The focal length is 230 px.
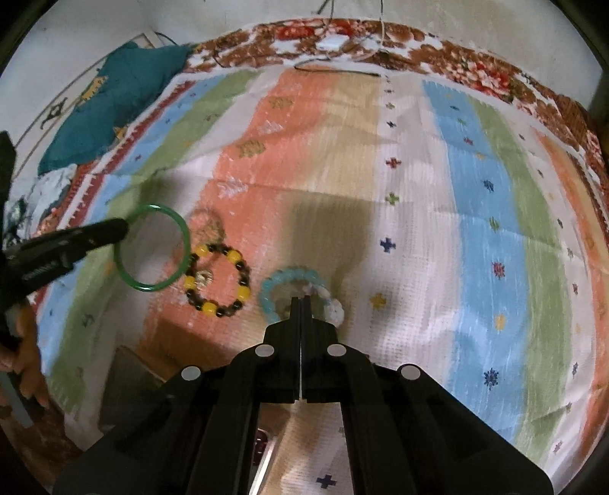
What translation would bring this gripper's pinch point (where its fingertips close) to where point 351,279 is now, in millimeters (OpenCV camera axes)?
(43, -8, 84)

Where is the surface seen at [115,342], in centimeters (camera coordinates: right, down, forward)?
(-22.1, 11.0, 19.1)

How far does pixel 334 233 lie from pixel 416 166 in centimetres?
14.7

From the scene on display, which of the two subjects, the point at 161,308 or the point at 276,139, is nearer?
the point at 161,308

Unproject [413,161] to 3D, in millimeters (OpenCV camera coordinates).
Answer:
(143, -114, 265)

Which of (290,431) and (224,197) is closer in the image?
(290,431)

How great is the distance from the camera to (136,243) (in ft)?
0.839

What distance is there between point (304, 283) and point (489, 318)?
0.196 metres

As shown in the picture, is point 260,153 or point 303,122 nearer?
point 260,153

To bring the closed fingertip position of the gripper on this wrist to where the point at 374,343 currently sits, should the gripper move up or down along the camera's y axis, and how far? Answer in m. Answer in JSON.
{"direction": "down", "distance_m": 0.044}

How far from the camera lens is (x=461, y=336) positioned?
0.567ft

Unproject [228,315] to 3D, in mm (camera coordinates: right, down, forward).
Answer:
(-71, 61, 205)

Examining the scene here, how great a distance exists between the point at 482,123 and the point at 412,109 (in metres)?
0.166

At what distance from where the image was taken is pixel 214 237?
0.818 feet

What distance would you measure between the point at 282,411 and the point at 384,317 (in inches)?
4.76

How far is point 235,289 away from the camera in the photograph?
0.219 meters

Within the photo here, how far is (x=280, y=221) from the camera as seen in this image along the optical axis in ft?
0.817

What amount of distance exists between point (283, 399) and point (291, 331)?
0.030 meters

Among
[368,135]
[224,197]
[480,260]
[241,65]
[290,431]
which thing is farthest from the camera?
[241,65]

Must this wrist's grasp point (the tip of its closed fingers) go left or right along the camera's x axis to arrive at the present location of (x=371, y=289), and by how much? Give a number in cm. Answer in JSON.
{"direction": "right", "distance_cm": 6.1}

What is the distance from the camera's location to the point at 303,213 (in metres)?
0.251

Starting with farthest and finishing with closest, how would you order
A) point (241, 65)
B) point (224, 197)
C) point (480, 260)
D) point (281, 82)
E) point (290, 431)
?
point (241, 65)
point (281, 82)
point (224, 197)
point (480, 260)
point (290, 431)

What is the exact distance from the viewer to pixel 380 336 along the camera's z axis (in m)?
0.186

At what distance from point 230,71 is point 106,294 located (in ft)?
2.044

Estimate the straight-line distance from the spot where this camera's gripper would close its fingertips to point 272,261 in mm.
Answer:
109

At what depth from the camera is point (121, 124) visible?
1.350 feet

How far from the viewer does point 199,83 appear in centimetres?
48.7
